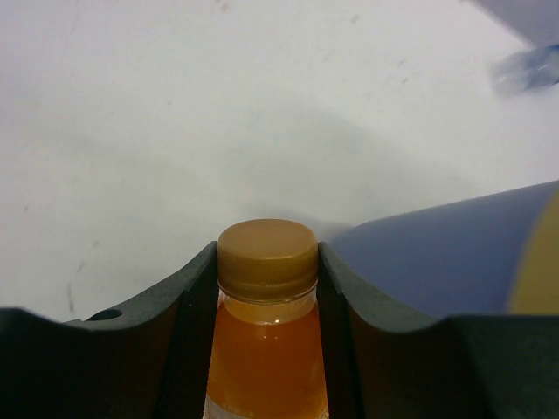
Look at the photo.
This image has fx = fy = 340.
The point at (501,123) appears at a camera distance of 56 centimetres.
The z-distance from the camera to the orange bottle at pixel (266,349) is 12 centimetres.
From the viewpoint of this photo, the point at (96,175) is 31 centimetres away.
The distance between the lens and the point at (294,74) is 41 centimetres.
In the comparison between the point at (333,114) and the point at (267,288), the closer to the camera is the point at (267,288).
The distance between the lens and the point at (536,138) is 59 centimetres.
